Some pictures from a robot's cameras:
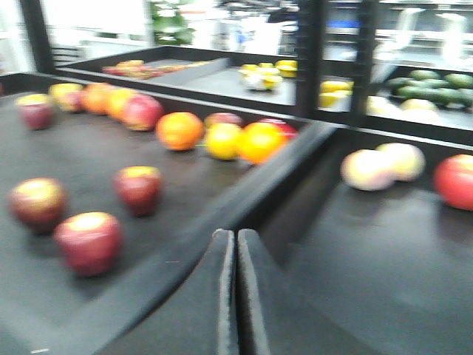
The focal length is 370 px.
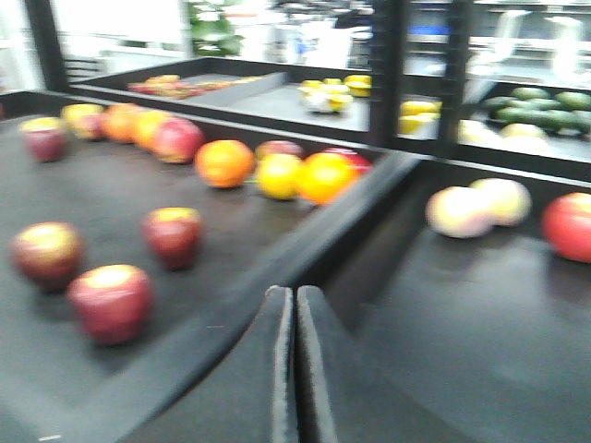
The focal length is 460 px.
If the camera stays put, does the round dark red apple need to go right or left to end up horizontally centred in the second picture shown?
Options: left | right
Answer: right
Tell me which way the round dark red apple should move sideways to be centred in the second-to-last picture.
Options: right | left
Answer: right
